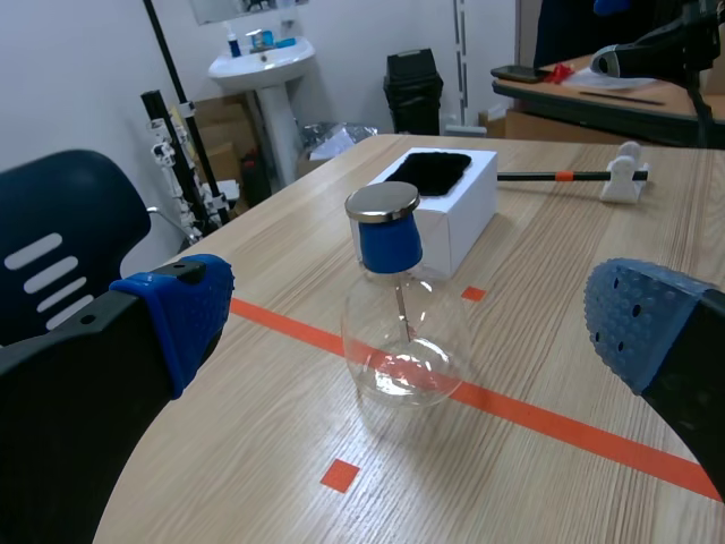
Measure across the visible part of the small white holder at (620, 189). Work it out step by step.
Actual size: about 7.0 cm
Edge pixels: (619, 201), (634, 142)
Size in pixels = sqrt((634 - 619)^2 + (201 - 142)^2) = 61 px
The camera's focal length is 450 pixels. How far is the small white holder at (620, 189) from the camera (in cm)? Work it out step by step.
Depth = focal length * actual size / size in pixels = 450 * 7.0 / 61 = 51.6 cm
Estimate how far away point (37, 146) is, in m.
1.471
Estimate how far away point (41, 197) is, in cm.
83.8
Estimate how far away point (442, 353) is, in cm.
29.9
